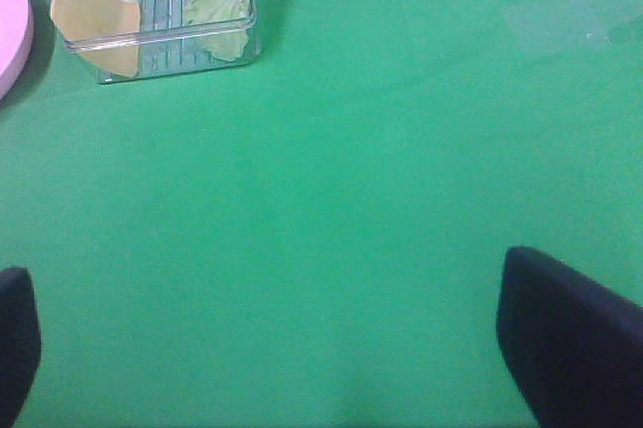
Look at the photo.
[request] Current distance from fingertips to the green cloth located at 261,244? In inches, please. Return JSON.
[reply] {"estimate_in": 9.4}
